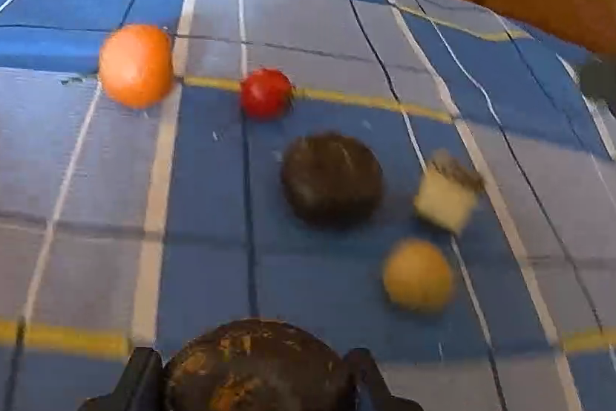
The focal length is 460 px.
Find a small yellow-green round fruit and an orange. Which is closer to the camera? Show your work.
Small yellow-green round fruit: at (420, 282), depth ≈ 15.4 cm
Orange: at (135, 56), depth ≈ 19.2 cm
Compare the depths: 15.4 < 19.2
Closer to the camera: small yellow-green round fruit
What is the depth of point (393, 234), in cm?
18.9
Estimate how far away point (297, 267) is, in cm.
17.1
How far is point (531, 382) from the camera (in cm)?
15.2
